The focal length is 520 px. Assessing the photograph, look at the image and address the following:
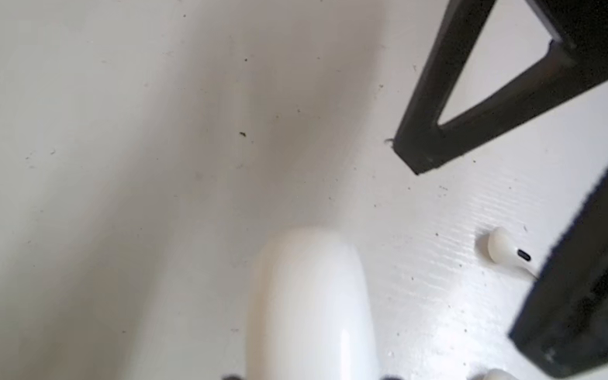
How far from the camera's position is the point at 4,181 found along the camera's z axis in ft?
0.730

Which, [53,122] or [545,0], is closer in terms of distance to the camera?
[545,0]

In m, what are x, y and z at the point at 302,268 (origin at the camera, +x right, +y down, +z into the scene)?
(0.000, 0.012, 0.091)

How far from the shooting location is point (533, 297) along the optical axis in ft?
0.320

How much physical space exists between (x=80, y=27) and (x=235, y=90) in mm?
85

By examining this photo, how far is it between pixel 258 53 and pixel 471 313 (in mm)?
161

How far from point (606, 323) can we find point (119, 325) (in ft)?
0.563

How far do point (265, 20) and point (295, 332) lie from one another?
232 millimetres

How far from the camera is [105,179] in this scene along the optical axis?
23.1cm

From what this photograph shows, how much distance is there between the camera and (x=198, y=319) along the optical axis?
0.217 meters

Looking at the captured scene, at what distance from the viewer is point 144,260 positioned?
0.222 meters

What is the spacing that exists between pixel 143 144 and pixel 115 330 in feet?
0.251

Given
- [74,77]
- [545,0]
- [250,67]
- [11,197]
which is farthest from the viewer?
[250,67]

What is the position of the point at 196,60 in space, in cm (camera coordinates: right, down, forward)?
(-5.6, -6.4, 26.6)

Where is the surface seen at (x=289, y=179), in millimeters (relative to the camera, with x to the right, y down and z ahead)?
(-7, -6, 250)

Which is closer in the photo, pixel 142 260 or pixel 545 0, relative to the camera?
pixel 545 0

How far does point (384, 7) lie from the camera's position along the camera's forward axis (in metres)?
0.310

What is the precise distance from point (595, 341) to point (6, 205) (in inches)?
8.43

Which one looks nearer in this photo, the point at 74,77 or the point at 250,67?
the point at 74,77

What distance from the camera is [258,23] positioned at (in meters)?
0.285

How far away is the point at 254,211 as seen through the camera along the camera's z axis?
24.0 centimetres

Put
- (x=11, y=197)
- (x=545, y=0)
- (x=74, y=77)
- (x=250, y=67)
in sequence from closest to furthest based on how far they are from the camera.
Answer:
(x=545, y=0), (x=11, y=197), (x=74, y=77), (x=250, y=67)

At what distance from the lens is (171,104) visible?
0.253 meters
